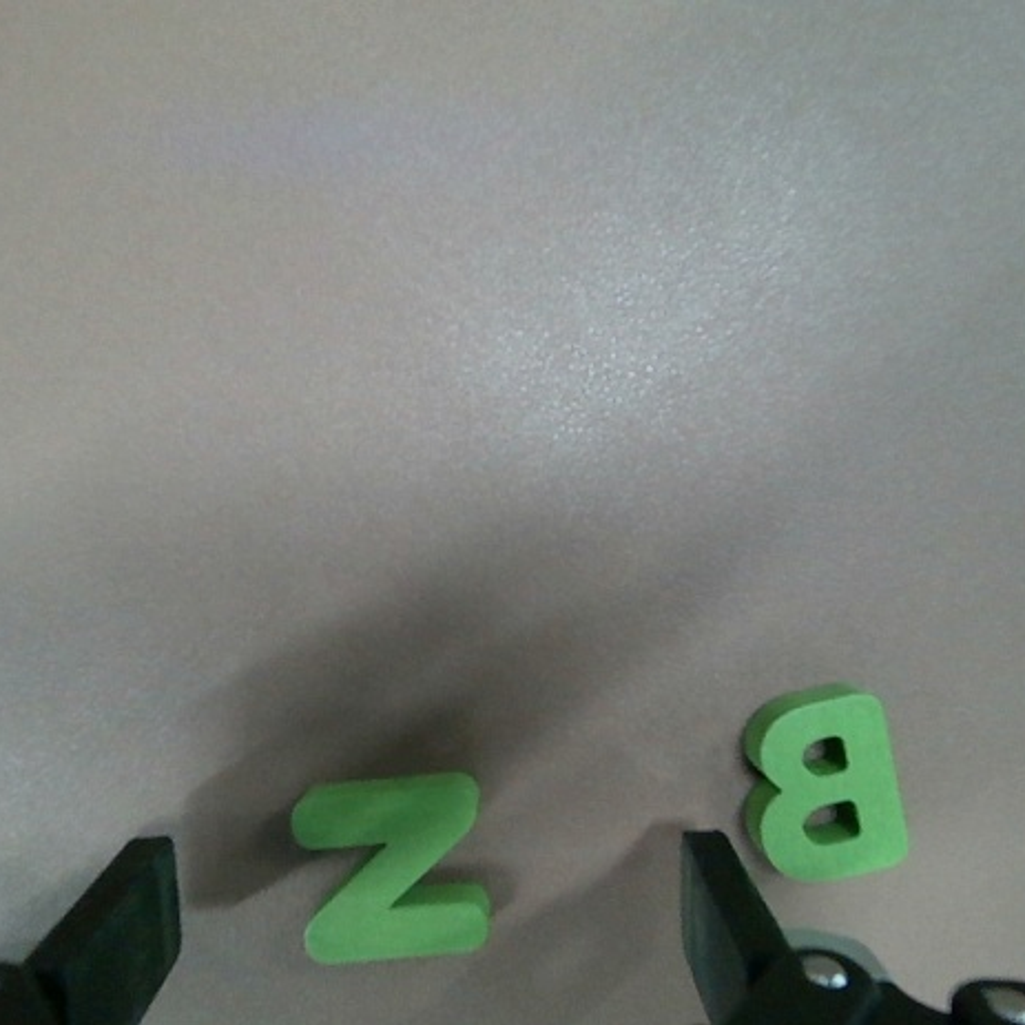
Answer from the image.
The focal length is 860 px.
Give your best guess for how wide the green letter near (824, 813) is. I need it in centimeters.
2.5 centimeters

